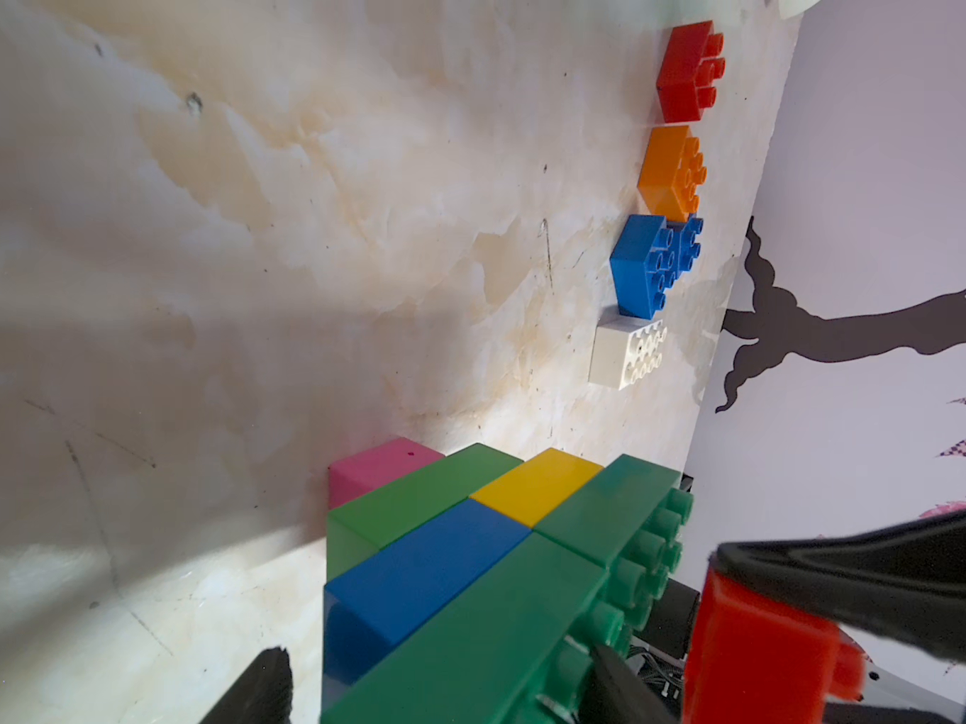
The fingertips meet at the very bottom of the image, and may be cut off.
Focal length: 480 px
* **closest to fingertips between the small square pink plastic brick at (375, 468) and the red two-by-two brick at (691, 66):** The small square pink plastic brick.
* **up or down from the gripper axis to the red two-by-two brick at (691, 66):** Up.
